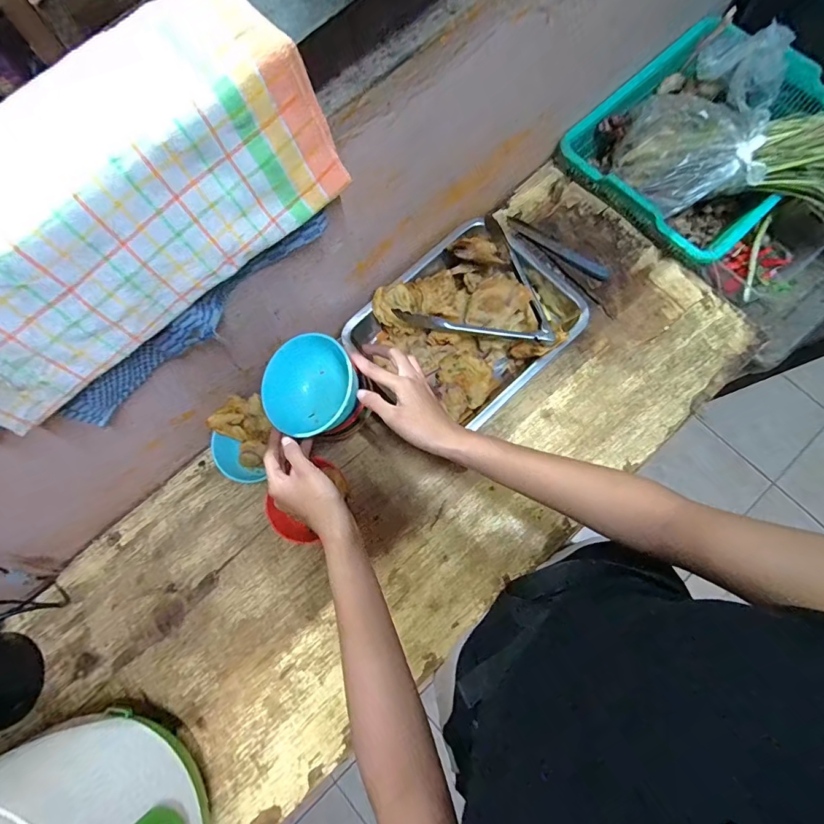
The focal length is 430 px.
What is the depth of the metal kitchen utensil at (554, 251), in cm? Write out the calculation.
Edges: (508, 223), (609, 278)
Actual span ≈ 18.2 cm
Span in the image = sqrt((609 - 508)^2 + (278 - 223)^2) = 115 px
Depth = focal length * actual span / span in the image = 430 * 18.2 / 115 = 68.1 cm
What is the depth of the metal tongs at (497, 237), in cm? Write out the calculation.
Edges: (497, 220), (399, 318)
Actual span ≈ 19.4 cm
Span in the image = sqrt((497 - 399)^2 + (318 - 220)^2) = 139 px
Depth = focal length * actual span / span in the image = 430 * 19.4 / 139 = 60.0 cm
